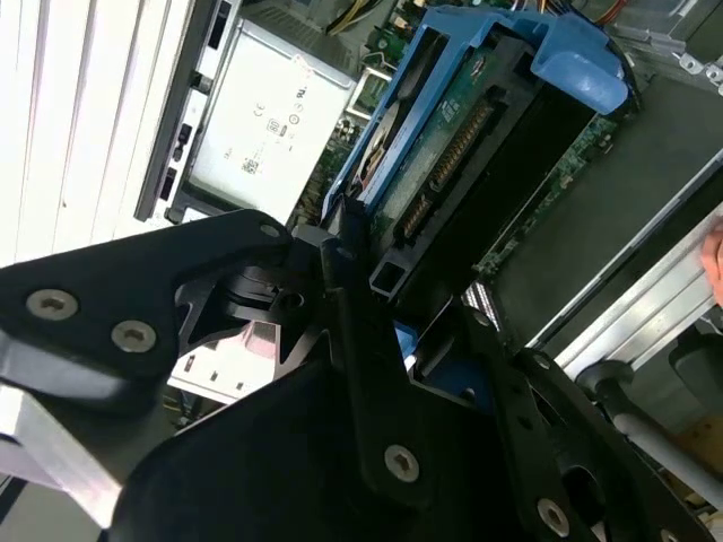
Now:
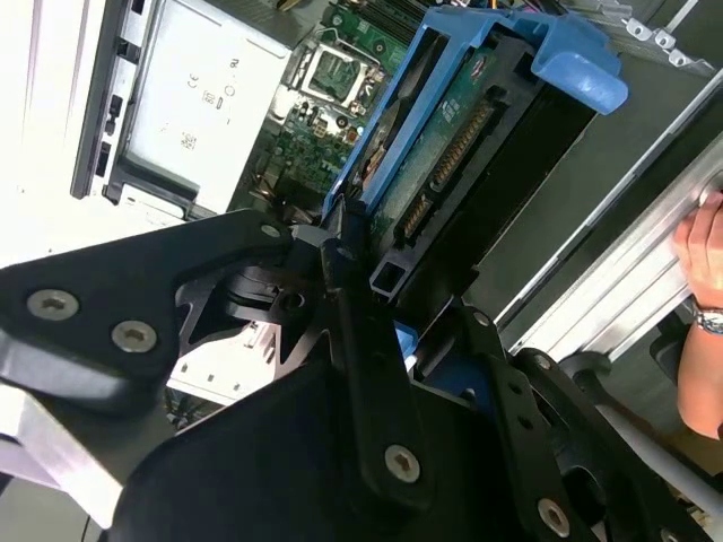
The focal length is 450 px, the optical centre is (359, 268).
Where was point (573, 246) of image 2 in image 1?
[616, 266]
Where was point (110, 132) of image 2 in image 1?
[177, 158]
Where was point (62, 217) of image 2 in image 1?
[101, 230]
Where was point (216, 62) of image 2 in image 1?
[283, 92]
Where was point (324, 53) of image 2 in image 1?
[370, 76]
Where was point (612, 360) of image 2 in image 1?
[635, 369]
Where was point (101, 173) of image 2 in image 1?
[165, 197]
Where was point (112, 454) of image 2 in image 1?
on the gripper
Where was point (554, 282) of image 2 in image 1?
[596, 300]
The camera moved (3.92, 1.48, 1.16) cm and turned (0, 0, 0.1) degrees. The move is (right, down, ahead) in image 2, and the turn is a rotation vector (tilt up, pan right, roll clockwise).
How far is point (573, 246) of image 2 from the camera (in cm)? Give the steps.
In image 1: (616, 266)
Lens distortion: small
Without the rotation = (616, 266) rotated by (0, 0, -0.1) degrees = (616, 266)
Parallax in x = 616 - 573 = 43 px
Pixels from centre = 616 - 359 = 257 px
Depth = (focal length * move right - pixels from centre * move ahead) / parallax = (450 * 3.92 - 257 * 1.16) / 43 = (1764 - 298.12) / 43 = 1465.88 / 43 = 34.1 cm
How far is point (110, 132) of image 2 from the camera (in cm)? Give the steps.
In image 1: (177, 158)
Lens distortion: small
Without the rotation = (177, 158) rotated by (0, 0, -0.1) degrees = (177, 158)
Parallax in x = 177 - 110 = 67 px
Pixels from centre = 177 - 359 = -182 px
Depth = (focal length * move right - pixels from centre * move ahead) / parallax = (450 * 3.92 - (-182) * 1.16) / 67 = (1764 - (-211.12)) / 67 = 1975.12 / 67 = 29.5 cm
